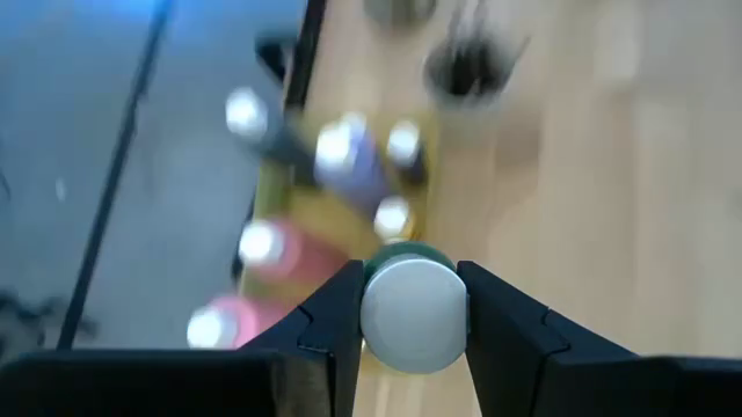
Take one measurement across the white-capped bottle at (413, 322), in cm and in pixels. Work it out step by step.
Real size: about 3.5 cm
Edges: (413, 241), (413, 373)
Size in the image = 373 - 241 = 132 px
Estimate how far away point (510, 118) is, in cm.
42.8
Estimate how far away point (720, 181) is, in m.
0.363
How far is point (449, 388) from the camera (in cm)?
37.0
